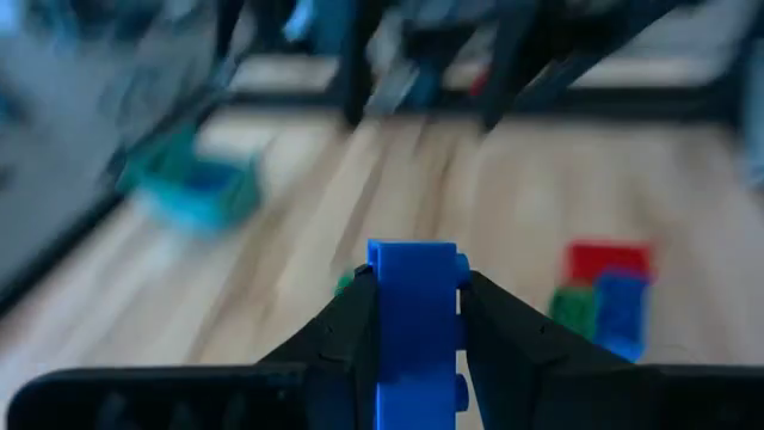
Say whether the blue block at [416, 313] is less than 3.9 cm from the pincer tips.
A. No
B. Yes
B. Yes
